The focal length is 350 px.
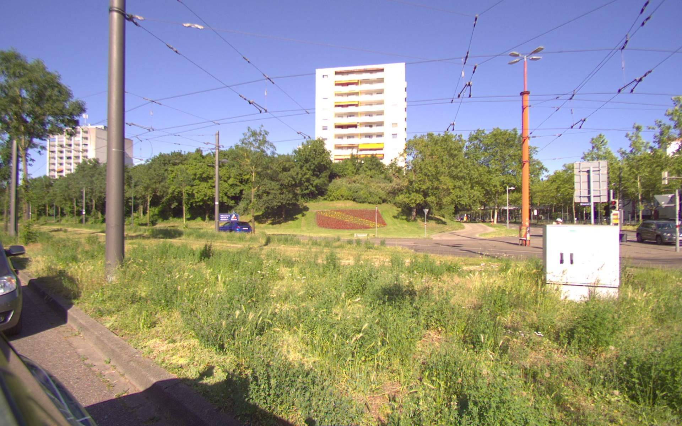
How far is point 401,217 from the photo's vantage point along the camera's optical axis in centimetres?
4930

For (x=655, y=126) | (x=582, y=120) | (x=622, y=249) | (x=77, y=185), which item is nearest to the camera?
(x=622, y=249)

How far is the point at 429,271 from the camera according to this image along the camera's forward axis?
879 centimetres

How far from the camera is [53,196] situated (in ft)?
211

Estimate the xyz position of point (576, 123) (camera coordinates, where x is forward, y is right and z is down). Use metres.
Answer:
(14.43, 9.81, -3.48)

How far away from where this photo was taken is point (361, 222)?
45963 mm

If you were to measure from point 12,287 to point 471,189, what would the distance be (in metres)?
75.0

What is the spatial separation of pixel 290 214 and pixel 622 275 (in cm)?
4553

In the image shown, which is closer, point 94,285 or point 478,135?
point 94,285

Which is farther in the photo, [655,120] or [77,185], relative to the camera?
[77,185]

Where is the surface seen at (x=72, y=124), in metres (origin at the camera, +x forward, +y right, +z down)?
(15.48, -11.48, -3.73)

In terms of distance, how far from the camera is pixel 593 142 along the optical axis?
54.2 metres

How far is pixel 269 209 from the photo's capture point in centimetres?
4342

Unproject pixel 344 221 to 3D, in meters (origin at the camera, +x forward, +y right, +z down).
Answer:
(46.33, 1.09, 1.20)

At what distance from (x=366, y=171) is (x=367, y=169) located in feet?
1.49

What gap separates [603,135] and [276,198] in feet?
165

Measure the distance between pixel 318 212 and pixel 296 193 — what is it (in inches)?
178

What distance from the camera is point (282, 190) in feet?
148

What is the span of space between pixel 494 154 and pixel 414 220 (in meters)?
31.4

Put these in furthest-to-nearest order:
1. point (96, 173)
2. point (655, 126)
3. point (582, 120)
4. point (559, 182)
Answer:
point (559, 182), point (96, 173), point (655, 126), point (582, 120)

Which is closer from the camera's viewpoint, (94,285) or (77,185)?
(94,285)

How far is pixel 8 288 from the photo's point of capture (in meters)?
4.57

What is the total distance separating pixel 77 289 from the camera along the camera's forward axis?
5.86m
